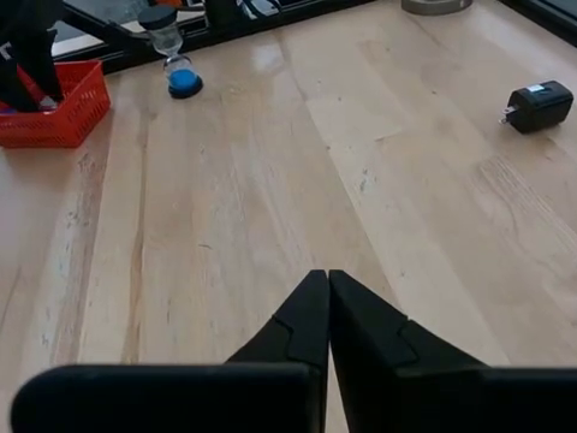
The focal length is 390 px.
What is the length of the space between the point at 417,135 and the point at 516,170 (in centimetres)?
9.3

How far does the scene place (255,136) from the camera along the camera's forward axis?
423 millimetres

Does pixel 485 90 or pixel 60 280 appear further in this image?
pixel 485 90

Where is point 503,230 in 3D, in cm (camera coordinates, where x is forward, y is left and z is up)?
(29.1, -16.1, -1.0)

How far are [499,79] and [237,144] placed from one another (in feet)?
0.940

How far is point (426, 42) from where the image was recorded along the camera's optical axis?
49.0 cm

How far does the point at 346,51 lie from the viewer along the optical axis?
509 millimetres

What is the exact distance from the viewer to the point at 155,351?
0.276 meters

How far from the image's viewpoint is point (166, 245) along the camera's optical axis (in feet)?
1.116

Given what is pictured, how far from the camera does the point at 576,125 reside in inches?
13.75

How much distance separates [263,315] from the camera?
28.0cm

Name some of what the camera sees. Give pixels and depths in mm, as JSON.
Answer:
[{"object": "black-and-blue roll", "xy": [184, 79], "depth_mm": 497}]

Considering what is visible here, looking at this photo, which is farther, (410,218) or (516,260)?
(410,218)

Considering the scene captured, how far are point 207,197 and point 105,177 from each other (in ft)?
0.434

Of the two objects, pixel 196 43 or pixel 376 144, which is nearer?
pixel 376 144

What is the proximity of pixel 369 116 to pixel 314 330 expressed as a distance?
1.219ft

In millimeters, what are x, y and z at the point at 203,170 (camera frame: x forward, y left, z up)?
(399, 86, 47)

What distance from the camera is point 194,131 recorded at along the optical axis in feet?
1.472
